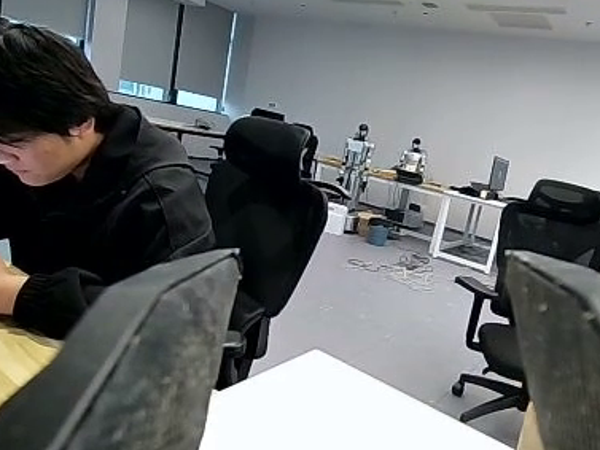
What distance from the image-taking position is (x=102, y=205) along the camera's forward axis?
89.7cm

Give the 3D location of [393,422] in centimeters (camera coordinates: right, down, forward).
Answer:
(13.1, 27.4, 66.2)

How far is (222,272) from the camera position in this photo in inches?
3.64

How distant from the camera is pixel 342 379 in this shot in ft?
2.473

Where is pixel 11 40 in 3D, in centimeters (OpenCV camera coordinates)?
(-44.5, -28.9, 81.0)

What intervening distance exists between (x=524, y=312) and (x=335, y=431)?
59.5 cm

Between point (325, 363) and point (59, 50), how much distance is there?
681 mm

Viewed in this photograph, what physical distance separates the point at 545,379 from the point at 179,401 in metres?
0.059

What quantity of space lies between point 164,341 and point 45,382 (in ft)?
0.051

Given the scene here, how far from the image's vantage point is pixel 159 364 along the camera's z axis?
0.071 m

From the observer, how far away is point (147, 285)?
0.077 m

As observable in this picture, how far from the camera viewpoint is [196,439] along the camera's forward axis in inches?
3.23

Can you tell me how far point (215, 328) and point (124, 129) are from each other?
0.914 m

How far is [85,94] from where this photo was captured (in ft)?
2.822

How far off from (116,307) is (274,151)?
3.770 feet

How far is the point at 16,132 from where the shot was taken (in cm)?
82.2

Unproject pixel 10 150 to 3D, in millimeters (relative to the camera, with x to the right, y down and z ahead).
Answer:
(-464, -122, 844)

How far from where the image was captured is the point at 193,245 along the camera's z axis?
2.904 ft
